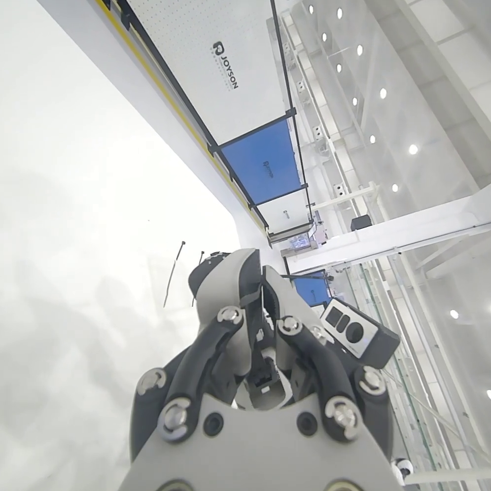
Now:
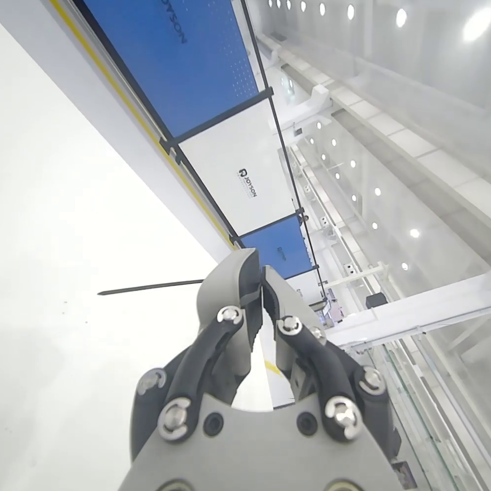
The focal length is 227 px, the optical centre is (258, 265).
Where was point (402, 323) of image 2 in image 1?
[381, 244]
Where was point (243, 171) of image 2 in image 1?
[219, 46]
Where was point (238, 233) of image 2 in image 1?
[218, 142]
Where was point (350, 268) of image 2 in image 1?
[339, 189]
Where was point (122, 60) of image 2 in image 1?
out of view
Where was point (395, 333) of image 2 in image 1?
[373, 253]
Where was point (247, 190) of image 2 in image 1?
[225, 77]
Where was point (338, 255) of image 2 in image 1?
[329, 174]
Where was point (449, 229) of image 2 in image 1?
[449, 146]
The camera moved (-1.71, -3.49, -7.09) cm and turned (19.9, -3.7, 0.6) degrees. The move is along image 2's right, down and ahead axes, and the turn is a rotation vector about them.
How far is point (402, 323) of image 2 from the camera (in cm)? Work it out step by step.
In image 1: (381, 244)
Lens distortion: small
Corrected for the turn = (381, 244) rotated by (-19.9, 3.7, -0.6) degrees = (405, 323)
Parallax in x = 405 − 402 = 3 px, too small to triangulate
Depth by eye ≈ 275.4 cm
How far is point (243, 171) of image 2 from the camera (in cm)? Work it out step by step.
In image 1: (219, 46)
Lens distortion: too large to triangulate
Depth by eye ≈ 207.5 cm
